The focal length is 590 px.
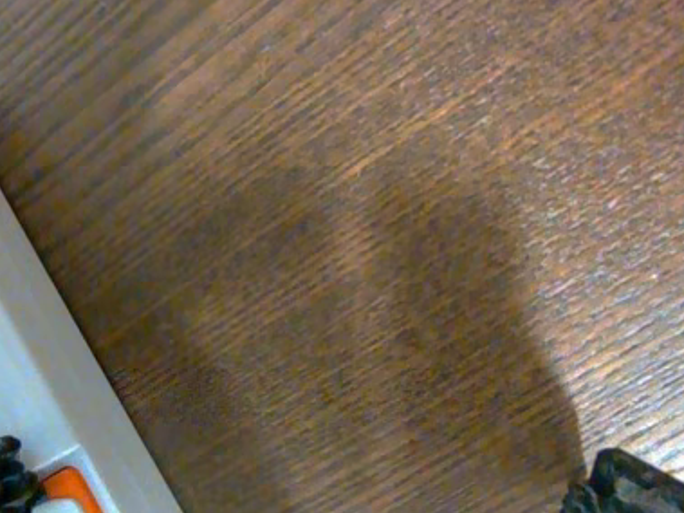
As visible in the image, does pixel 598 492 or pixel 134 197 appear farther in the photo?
pixel 134 197

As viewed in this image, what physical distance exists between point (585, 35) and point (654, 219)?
34 millimetres

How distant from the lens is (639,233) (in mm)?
102

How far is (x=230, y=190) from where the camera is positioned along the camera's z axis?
0.376ft

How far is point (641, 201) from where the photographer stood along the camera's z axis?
102 mm

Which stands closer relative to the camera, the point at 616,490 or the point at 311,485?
the point at 616,490

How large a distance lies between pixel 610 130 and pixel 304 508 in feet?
0.29

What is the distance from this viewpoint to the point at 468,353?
0.11m

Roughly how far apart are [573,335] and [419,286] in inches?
1.08

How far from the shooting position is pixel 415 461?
4.28 inches

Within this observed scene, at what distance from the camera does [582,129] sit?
0.10m

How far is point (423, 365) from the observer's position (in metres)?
0.11

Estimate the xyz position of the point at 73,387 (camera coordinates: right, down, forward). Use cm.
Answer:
(-4.9, 2.4, 10.4)

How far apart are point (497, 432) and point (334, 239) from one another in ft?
0.15

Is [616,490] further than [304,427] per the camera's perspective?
No

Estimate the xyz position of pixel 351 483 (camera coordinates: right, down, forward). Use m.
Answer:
(0.002, 0.043, 0.111)

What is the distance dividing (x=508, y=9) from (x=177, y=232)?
74 millimetres

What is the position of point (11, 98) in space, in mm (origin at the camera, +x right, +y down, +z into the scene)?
(-71, -34, 121)

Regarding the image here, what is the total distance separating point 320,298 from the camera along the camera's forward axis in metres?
0.11

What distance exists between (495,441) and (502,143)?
5.3cm

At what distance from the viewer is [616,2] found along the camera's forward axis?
0.335 ft
